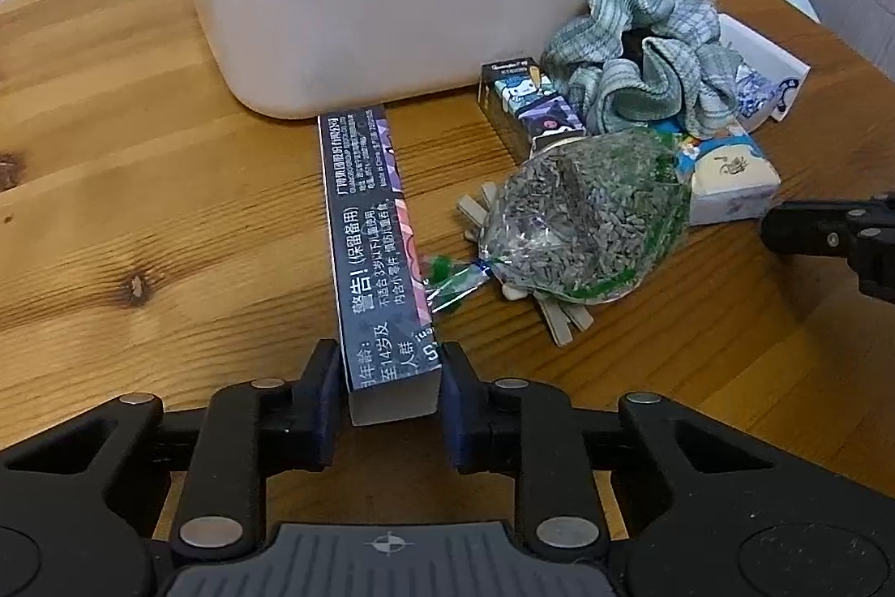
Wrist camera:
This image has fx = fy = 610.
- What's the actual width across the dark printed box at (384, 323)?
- 0.022 metres
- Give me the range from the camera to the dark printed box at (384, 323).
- 0.146 metres
